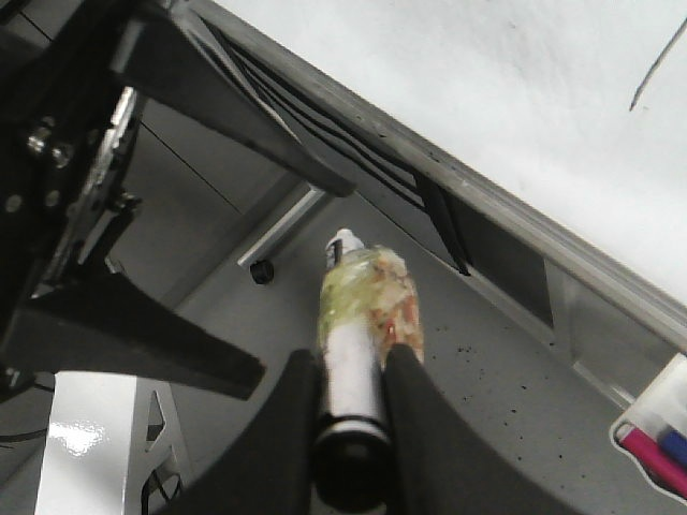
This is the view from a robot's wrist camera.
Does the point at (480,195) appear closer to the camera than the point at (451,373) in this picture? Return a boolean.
true

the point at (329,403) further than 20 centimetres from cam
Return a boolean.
false

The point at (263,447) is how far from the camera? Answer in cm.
7.6

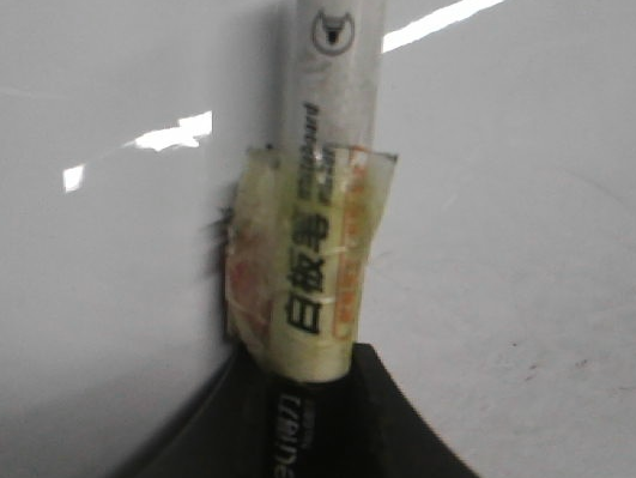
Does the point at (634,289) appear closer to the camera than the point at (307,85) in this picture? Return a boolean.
false

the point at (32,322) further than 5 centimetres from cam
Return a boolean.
true

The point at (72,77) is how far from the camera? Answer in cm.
9.7

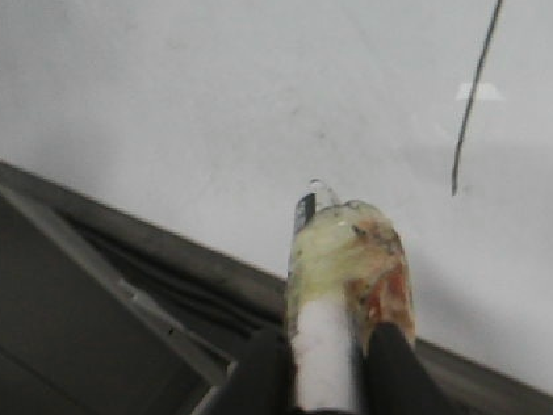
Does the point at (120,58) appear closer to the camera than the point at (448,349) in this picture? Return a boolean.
false

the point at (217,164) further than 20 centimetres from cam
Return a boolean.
true

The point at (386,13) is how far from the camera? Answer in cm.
24.7

